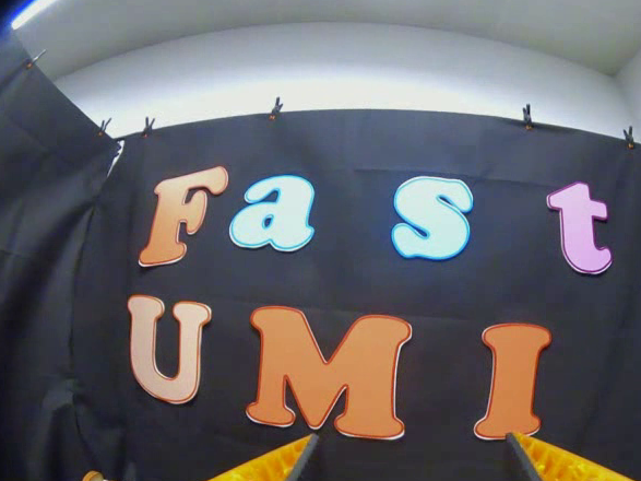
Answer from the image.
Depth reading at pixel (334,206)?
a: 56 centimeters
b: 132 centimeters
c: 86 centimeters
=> c
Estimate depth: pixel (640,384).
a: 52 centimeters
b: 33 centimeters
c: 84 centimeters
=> a
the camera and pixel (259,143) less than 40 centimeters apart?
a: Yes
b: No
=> b
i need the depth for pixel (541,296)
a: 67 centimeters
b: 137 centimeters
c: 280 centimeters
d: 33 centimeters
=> a
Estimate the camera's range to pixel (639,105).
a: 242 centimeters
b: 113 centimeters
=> b
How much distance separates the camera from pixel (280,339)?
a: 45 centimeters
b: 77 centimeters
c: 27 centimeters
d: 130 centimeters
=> b
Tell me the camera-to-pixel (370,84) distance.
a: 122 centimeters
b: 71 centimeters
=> a
